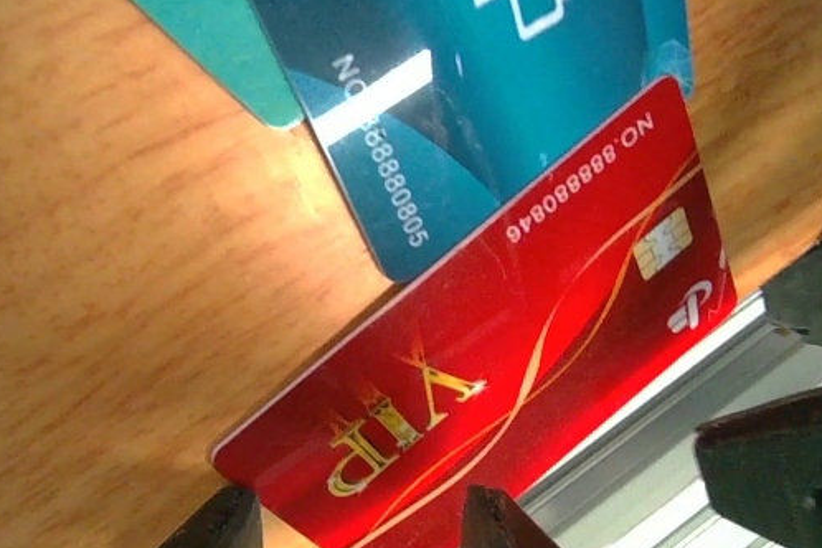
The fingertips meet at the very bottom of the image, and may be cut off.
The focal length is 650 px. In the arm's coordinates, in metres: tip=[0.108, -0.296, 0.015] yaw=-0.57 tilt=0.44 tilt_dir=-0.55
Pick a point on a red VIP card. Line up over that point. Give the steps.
Red VIP card: at (472, 382)
Spot straight below the gripper: (341, 492)
Offset right in the picture ~ 0.021 m
Offset up in the picture ~ 0.015 m
Picture right, in the arm's axes = (cos(yaw), sin(yaw)) = (cos(-0.57), sin(-0.57)) = (0.842, -0.540)
Picture up, in the arm's axes = (-sin(yaw), cos(yaw)) = (0.540, 0.842)
Move = offset right * picture right + offset up * picture up = 0.021 * (0.842, -0.540) + 0.015 * (0.540, 0.842) = (0.026, 0.001) m
New position = tip + move = (0.108, -0.296) + (0.026, 0.001) = (0.134, -0.295) m
Length of the move = sqrt(0.026**2 + 0.001**2) = 0.026 m
Lined up before the move (within 0.02 m)? 0.026 >= 0.02, so no
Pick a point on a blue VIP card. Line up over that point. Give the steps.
Blue VIP card: at (454, 42)
Spot straight below the gripper: (341, 492)
Offset right in the picture ~ 0.014 m
Offset up in the picture ~ 0.066 m
Picture right, in the arm's axes = (cos(yaw), sin(yaw)) = (cos(-0.57), sin(-0.57)) = (0.842, -0.540)
Picture up, in the arm's axes = (-sin(yaw), cos(yaw)) = (0.540, 0.842)
Move = offset right * picture right + offset up * picture up = 0.014 * (0.842, -0.540) + 0.066 * (0.540, 0.842) = (0.047, 0.048) m
New position = tip + move = (0.108, -0.296) + (0.047, 0.048) = (0.155, -0.248) m
Length of the move = sqrt(0.047**2 + 0.048**2) = 0.067 m
Lined up before the move (within 0.02 m)? 0.067 >= 0.02, so no
